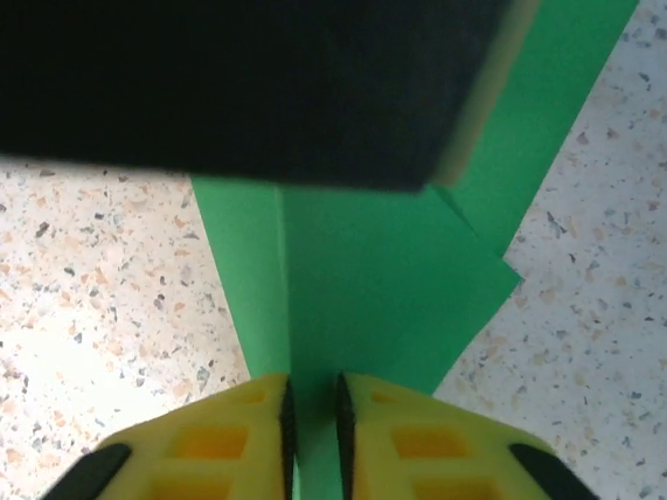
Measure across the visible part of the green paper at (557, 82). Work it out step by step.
Actual size ≈ 2.0 cm
Edges: (517, 60), (585, 97)
Apparent size = √((585 - 517)² + (97 - 60)²) = 77 px
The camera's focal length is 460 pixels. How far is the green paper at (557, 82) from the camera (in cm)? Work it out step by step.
Depth = focal length × actual size / apparent size = 460 × 2.0 / 77 = 11.9 cm
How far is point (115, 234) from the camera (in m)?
0.12
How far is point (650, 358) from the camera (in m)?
0.11
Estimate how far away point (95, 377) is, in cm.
11.5
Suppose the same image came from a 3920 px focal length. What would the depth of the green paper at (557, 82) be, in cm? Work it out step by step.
Depth = focal length × actual size / apparent size = 3920 × 2.0 / 77 = 101.8 cm
